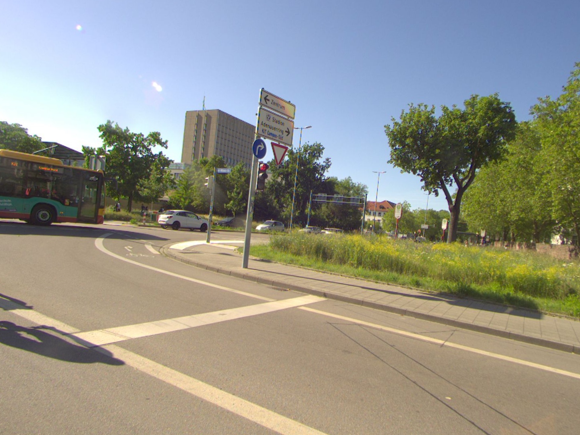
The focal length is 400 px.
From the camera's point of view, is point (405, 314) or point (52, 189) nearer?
point (405, 314)

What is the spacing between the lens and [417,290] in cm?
1133

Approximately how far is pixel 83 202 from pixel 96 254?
30.6 ft

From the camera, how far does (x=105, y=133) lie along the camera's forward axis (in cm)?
5111

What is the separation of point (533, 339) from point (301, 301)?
14.9ft

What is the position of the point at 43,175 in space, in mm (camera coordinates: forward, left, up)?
(18135, 11179, 1822)

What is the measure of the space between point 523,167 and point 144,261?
127 ft

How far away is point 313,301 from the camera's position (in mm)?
8922

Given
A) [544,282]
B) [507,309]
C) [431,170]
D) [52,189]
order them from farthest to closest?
1. [431,170]
2. [52,189]
3. [544,282]
4. [507,309]

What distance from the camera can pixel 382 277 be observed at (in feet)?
40.3

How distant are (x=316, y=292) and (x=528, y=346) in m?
4.55

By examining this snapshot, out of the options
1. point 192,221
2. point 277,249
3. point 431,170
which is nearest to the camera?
point 277,249

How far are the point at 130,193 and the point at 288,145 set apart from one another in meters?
42.6

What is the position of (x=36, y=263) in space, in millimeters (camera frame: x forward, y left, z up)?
(9210, 5900, -1025)

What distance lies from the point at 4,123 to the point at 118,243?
3587 cm

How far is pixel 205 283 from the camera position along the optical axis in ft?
31.3

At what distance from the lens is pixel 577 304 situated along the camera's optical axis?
9.97 m

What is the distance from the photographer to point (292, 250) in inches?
622

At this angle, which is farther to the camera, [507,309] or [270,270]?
[270,270]

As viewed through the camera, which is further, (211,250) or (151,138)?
(151,138)

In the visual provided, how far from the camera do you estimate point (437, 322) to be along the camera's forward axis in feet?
27.0

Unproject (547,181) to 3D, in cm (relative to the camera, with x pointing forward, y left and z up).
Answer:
(3206, -2070, 277)

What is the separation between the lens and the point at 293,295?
370 inches
